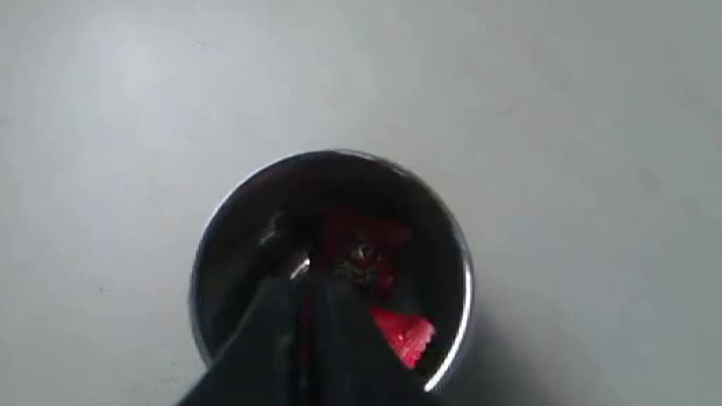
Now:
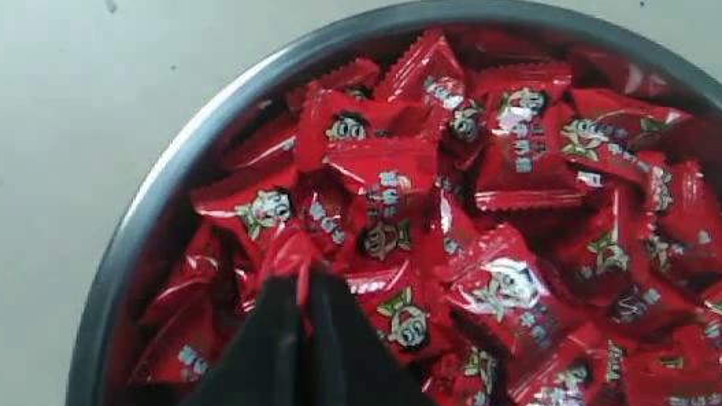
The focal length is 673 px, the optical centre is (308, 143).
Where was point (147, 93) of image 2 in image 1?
out of view
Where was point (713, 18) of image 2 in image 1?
out of view
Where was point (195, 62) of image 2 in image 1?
out of view
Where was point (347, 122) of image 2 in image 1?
out of view
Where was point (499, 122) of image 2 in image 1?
out of view
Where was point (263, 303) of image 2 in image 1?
on the gripper
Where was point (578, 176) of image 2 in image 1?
out of view
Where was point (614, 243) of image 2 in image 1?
out of view
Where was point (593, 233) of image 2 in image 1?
out of view
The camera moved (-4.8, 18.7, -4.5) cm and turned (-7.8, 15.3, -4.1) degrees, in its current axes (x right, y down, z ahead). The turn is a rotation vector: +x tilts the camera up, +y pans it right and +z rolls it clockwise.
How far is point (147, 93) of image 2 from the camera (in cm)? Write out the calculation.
Same point in image 1: out of view, so can't triangulate
Estimated depth ≈ 22.2 cm
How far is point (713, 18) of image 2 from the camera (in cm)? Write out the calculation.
Same point in image 1: out of view, so can't triangulate
Estimated depth ≈ 26.3 cm
